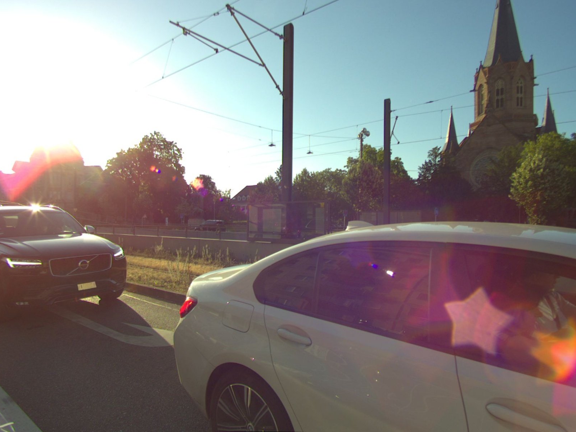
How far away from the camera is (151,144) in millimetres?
70861

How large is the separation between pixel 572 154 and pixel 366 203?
34848 mm

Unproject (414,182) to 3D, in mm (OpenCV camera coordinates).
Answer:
(23544, -6151, 69151)

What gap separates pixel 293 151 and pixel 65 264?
7.46 metres

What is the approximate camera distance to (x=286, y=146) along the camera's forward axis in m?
11.0

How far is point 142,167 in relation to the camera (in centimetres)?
7257

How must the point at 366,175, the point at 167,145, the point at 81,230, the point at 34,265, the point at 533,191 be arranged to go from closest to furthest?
the point at 34,265, the point at 81,230, the point at 533,191, the point at 366,175, the point at 167,145

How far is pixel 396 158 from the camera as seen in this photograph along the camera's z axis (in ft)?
249

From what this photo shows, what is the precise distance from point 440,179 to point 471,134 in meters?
25.4

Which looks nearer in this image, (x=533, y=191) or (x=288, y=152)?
(x=288, y=152)

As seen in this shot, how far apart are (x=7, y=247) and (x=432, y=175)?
69.5 metres

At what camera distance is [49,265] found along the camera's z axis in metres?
4.89

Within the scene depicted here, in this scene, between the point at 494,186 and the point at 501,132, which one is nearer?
the point at 494,186

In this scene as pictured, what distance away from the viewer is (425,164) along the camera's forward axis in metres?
69.6

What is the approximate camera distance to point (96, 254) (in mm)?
5378

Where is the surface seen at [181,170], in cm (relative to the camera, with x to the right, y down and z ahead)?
(-2301, -953, 7602)

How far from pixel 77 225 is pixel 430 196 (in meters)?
63.5

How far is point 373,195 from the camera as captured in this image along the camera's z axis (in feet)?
119

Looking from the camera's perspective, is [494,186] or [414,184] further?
[414,184]

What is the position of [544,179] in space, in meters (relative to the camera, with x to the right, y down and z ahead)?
(18.28, -2.56, 27.17)

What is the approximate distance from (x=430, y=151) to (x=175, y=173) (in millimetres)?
49600

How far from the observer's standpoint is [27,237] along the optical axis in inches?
263

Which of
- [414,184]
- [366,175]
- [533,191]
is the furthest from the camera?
[414,184]
